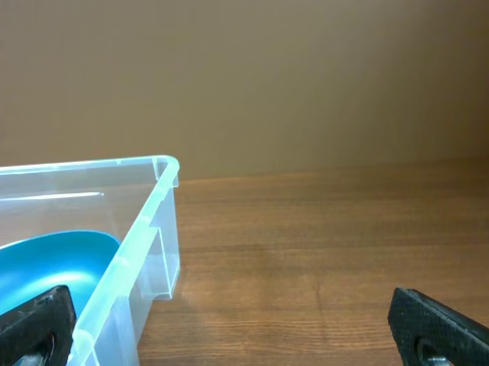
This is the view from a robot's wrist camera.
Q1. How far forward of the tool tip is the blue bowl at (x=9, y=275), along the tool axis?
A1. About 19.4cm

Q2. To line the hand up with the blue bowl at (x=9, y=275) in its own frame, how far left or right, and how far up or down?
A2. Left 24.0cm and down 15.7cm

